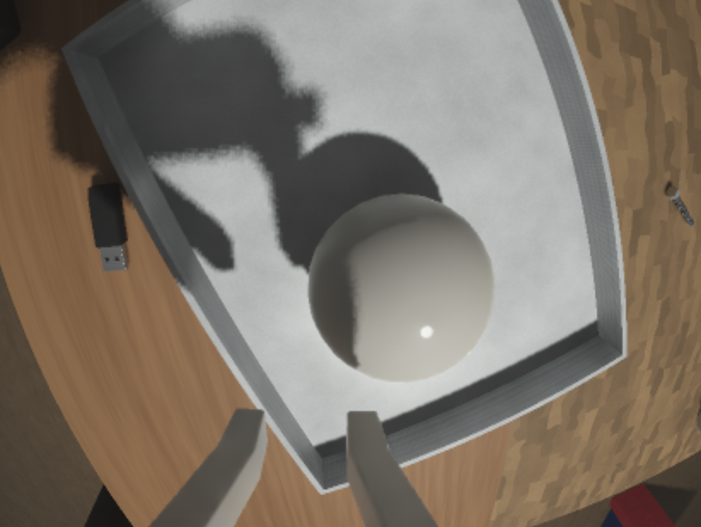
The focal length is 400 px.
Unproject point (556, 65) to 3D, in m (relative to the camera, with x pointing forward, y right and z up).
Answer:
(0.143, 0.090, 0.086)

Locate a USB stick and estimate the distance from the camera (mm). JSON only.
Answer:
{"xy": [110, 225], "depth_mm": 148}

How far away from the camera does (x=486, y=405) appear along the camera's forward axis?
197mm

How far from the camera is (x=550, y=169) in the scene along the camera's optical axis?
0.168 metres

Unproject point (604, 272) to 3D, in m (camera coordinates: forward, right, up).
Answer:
(0.176, 0.130, -0.003)

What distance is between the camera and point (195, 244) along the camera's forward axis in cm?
16.2

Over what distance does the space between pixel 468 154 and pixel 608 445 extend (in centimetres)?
25.6

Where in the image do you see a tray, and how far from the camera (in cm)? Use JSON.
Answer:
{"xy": [345, 118], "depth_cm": 15.3}

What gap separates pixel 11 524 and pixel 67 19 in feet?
9.284

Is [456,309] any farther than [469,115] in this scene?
No

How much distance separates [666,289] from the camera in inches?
8.04

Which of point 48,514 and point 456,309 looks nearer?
point 456,309

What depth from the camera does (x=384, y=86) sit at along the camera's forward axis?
0.150 m

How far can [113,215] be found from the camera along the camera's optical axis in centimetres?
14.7

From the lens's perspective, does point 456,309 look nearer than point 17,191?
Yes

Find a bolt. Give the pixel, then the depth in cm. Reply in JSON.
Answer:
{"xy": [679, 205], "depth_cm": 18.1}

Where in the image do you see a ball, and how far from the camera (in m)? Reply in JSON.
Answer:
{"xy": [401, 287], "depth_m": 0.109}

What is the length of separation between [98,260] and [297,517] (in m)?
0.205

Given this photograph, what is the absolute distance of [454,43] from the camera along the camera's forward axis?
0.481 ft

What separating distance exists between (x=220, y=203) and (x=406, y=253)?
87mm

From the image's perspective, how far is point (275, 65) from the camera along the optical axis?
0.143 meters
